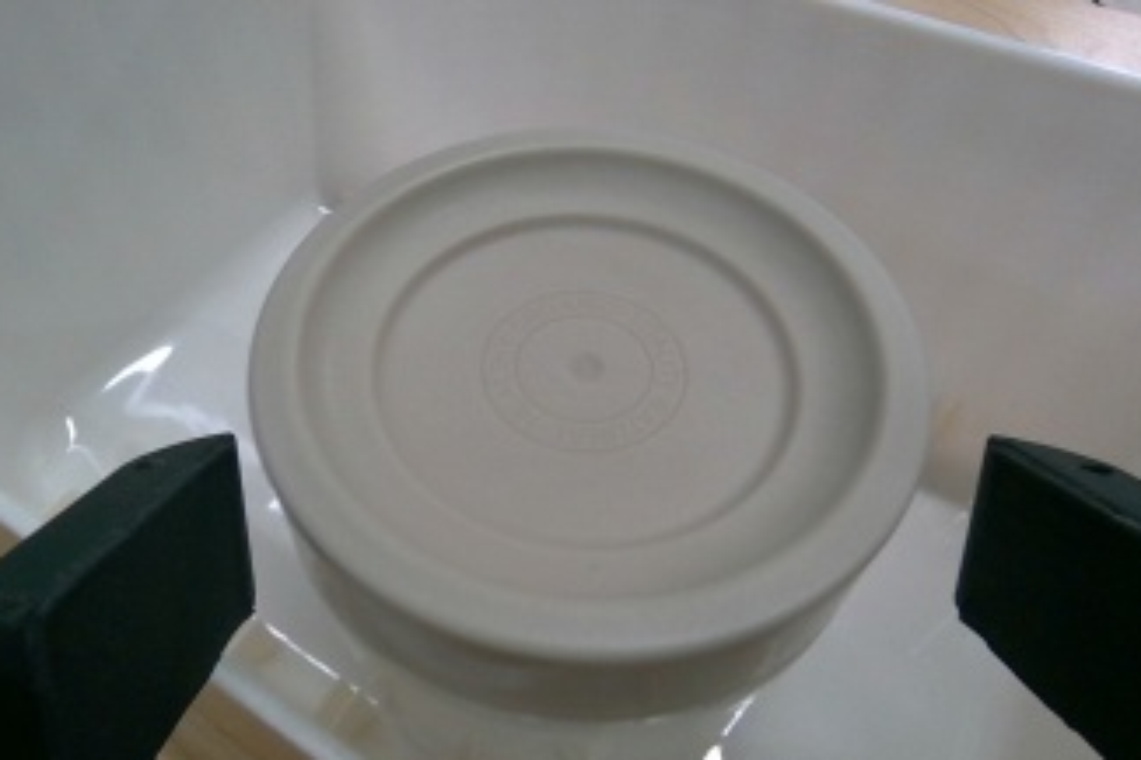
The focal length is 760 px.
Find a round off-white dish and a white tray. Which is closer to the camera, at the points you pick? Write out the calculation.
Round off-white dish: at (589, 390), depth ≈ 9.2 cm
White tray: at (75, 162), depth ≈ 16.4 cm
Depths: 9.2 < 16.4
Answer: round off-white dish
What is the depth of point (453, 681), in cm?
7.8
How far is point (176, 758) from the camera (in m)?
0.147
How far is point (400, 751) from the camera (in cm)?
14.6
